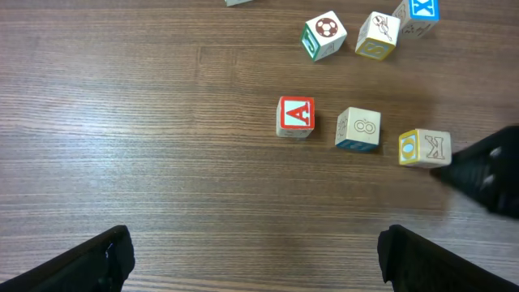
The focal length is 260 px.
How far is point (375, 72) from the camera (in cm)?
27.2
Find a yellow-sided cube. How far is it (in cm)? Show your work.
Pixel: (424, 149)
Edge pixels: (425, 130), (425, 167)
Span in pixels = 167 − 130 = 37 px
Physical span ≈ 3.4 cm
Distance = focal length × physical span ÷ span in pixels = 260 × 3.4 ÷ 37 = 23.9 cm
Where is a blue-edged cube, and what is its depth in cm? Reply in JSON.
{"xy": [417, 12], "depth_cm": 25.5}
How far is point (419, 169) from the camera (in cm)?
25.3
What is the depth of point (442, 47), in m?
0.283
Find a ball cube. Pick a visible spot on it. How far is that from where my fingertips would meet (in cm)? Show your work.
Where the fingertips would meet: at (257, 239), depth ≈ 9.5 cm
Ball cube: at (358, 136), depth ≈ 22.5 cm
Forward = object depth − fingertip depth = 22.5 − 9.5 = 13.0 cm
Right of the fingertips ≈ 8.5 cm
Down from the fingertips ≈ -4.2 cm
Distance = √(forward² + right² + down²) = √(13.0² + 8.5² + (-4.2)²) = 16.1 cm
